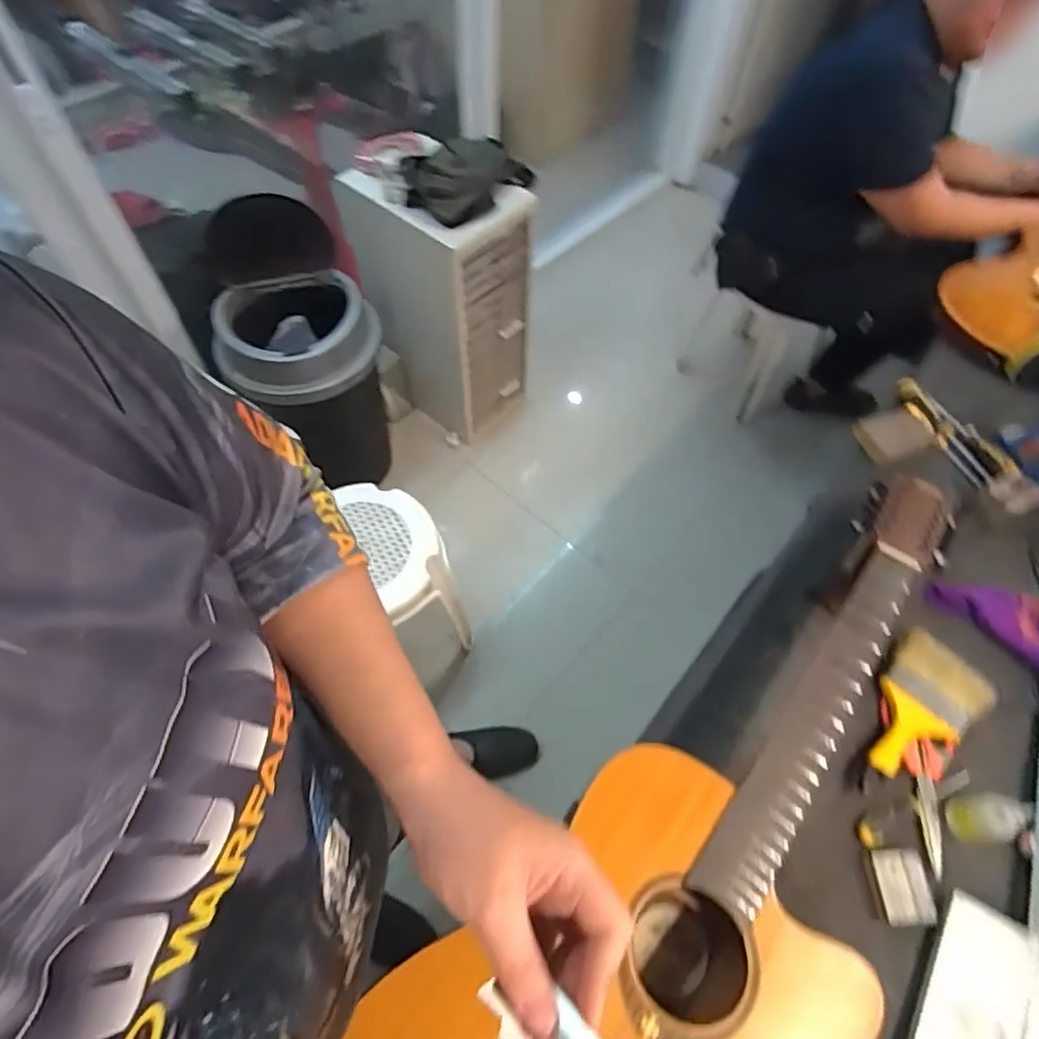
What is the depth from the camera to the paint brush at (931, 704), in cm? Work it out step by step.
Edge pixels: (958, 654), (872, 769)
Actual size across the view ~ 17.6 cm
Size in pixels = sqrt((958 - 872)**2 + (769 - 654)**2) = 144 px
Focal length ~ 590 px
Distance from the camera = focal length * actual size / size in pixels = 590 * 17.6 / 144 = 72.1 cm
